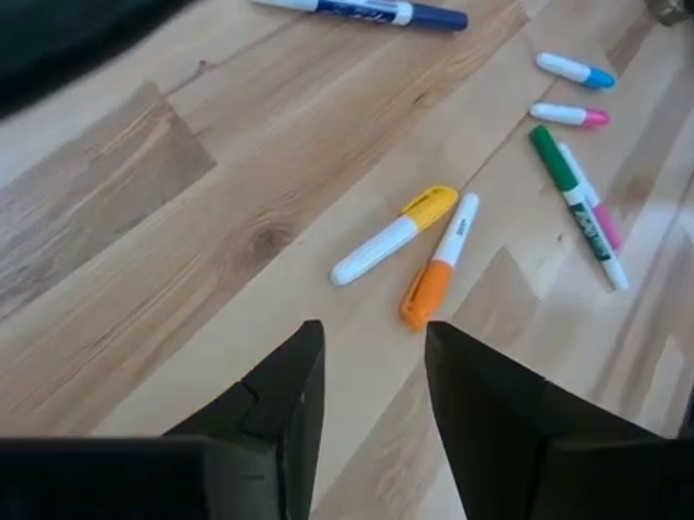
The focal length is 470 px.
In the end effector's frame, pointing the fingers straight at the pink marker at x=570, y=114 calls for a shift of 15.0 cm right and 4.3 cm up.
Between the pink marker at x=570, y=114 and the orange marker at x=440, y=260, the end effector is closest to the orange marker.
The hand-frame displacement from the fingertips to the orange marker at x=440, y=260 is 4.1 cm right, 2.4 cm down and 12.7 cm forward.
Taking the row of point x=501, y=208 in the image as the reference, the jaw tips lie below it.
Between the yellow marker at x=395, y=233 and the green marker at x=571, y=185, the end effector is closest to the yellow marker.
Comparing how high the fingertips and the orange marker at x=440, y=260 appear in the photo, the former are lower.
